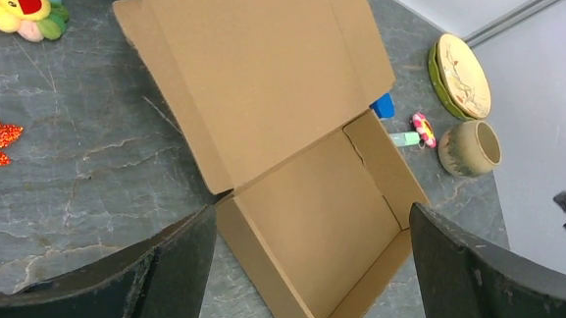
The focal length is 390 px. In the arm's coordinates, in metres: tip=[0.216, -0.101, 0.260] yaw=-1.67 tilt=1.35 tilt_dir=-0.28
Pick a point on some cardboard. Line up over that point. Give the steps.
Cardboard: pixel (250, 26)
Where the gripper would land: (129, 277)
Offset right in the picture ≈ 0.051 m
Offset up in the picture ≈ 0.243 m
Picture right, in the arm's axes = (cos(yaw), sin(yaw)) = (cos(-1.67), sin(-1.67)) = (-0.099, -0.995)
Picture up, in the arm's axes = (-sin(yaw), cos(yaw)) = (0.995, -0.099)
Move = offset right · picture right + offset up · picture up = 0.051 · (-0.099, -0.995) + 0.243 · (0.995, -0.099) = (0.237, -0.075) m
Target = tip + move = (0.216, -0.101) + (0.237, -0.075) = (0.453, -0.176) m
Distance to move = √(0.237² + (-0.075)²) = 0.249 m
Lined up to begin with (within 0.02 m)? 0.249 ≥ 0.02, so no
